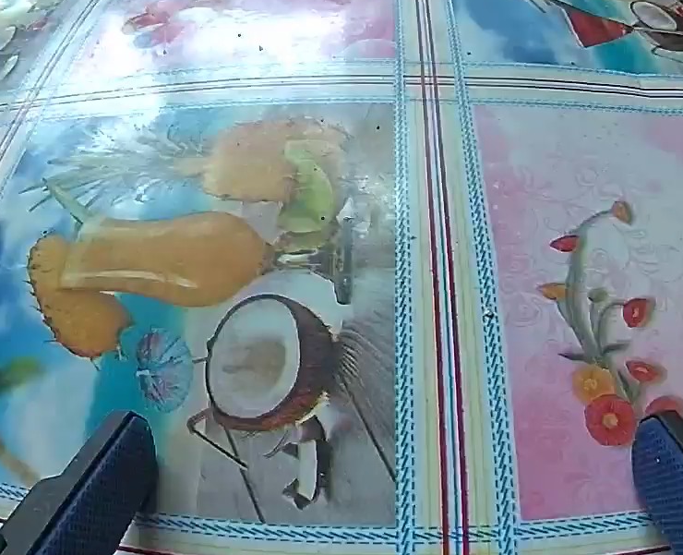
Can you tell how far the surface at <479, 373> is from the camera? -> 0.12 m
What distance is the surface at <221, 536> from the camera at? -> 0.11 m
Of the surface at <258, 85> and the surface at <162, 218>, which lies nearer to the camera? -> The surface at <162, 218>
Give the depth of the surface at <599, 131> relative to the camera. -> 0.16 m
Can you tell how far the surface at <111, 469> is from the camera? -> 0.09 m
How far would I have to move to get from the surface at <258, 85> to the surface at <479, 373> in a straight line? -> 0.12 m
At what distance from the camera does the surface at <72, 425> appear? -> 0.12 m
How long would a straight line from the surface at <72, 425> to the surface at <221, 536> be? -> 0.05 m
